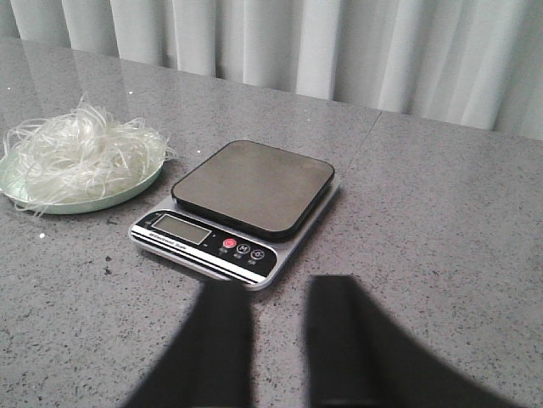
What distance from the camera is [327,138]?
24.29 inches

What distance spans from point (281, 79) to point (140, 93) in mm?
262

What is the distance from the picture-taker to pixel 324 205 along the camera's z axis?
1.454 feet

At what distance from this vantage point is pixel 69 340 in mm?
318

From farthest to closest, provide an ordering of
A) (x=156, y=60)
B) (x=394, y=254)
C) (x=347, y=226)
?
(x=156, y=60) → (x=347, y=226) → (x=394, y=254)

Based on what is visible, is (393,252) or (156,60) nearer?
(393,252)

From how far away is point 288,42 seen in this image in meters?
0.77

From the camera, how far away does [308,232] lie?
1.423 feet

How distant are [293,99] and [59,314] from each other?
0.52 m

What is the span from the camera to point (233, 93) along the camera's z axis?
0.75 m

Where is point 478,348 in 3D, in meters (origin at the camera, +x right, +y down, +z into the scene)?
(0.163, 0.120, 0.328)

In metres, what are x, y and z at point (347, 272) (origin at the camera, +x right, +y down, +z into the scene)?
(0.073, 0.073, 0.389)

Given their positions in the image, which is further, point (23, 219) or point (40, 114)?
point (40, 114)

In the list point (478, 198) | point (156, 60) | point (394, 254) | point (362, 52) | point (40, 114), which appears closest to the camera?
point (394, 254)

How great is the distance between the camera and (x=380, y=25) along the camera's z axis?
0.68 meters

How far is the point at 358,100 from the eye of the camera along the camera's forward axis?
75.1 cm

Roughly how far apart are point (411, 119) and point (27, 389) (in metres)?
0.62

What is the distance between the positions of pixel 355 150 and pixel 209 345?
53.1cm

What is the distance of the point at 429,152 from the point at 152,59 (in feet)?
1.94

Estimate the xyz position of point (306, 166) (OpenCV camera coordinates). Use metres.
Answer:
(0.043, -0.031, 0.471)

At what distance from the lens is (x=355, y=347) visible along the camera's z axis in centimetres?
8.2

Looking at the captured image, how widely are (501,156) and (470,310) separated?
1.040 feet

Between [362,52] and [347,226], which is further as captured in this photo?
[362,52]
